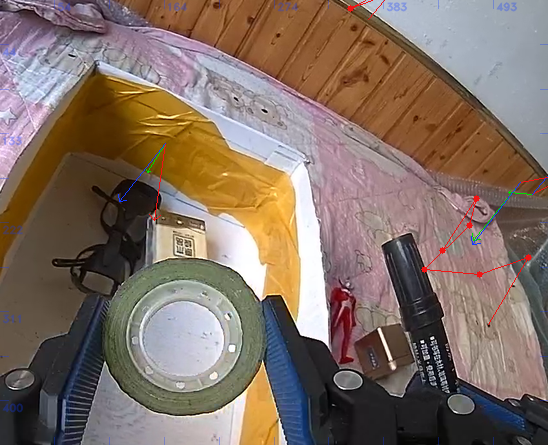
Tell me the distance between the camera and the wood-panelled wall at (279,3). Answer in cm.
Approx. 62.5 centimetres
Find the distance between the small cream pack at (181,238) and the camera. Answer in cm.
Approx. 35.5 centimetres
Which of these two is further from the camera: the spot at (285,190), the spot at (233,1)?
The spot at (233,1)
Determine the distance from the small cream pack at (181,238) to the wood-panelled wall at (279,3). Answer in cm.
Approx. 49.3 centimetres
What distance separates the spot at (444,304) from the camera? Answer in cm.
Approx. 61.6 centimetres
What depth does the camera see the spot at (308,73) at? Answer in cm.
Approx. 72.8 centimetres
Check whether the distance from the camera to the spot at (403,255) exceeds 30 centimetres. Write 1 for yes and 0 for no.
0
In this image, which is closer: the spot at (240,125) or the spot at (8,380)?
The spot at (8,380)
